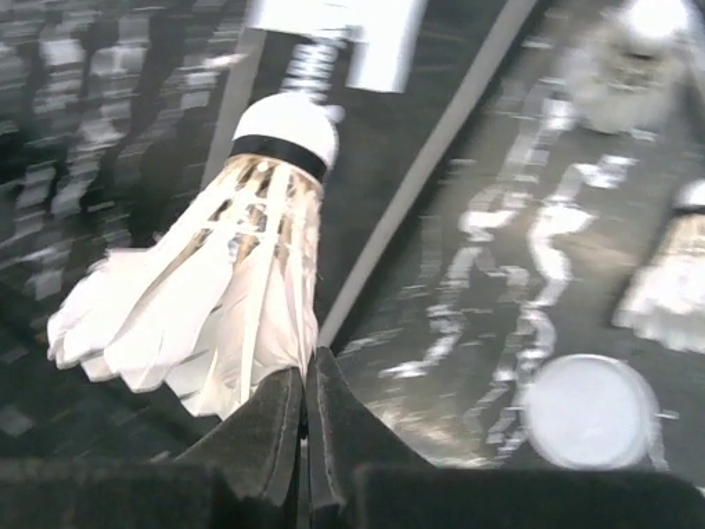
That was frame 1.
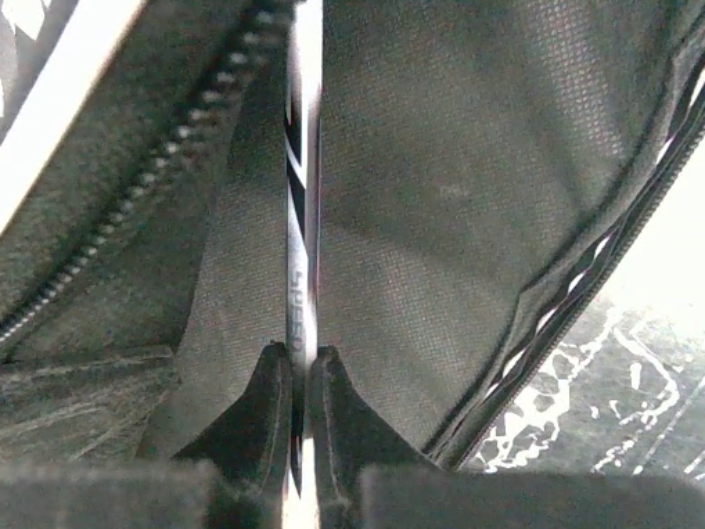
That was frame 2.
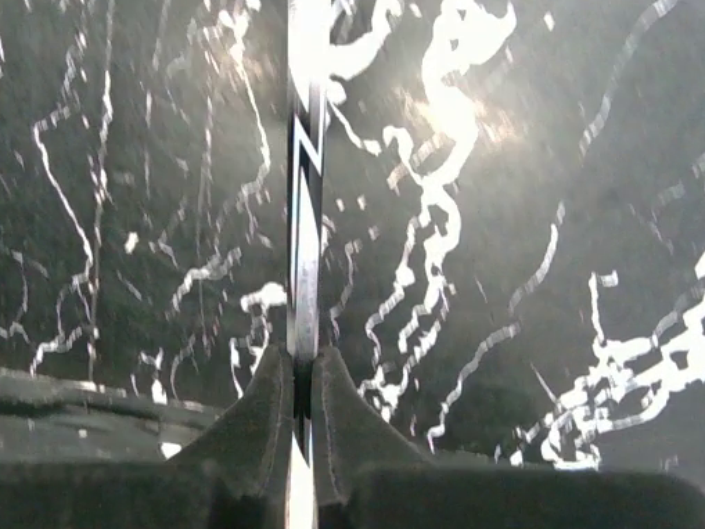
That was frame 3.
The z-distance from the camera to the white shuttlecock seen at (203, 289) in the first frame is 122 mm.
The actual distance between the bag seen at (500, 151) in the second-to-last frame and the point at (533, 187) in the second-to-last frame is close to 19 mm.
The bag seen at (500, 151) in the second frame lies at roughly 219 mm from the camera.
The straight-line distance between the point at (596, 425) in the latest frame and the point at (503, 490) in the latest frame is 306 mm.
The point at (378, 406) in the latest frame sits 297 mm from the camera.
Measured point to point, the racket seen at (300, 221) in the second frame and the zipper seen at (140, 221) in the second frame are 53 mm apart.
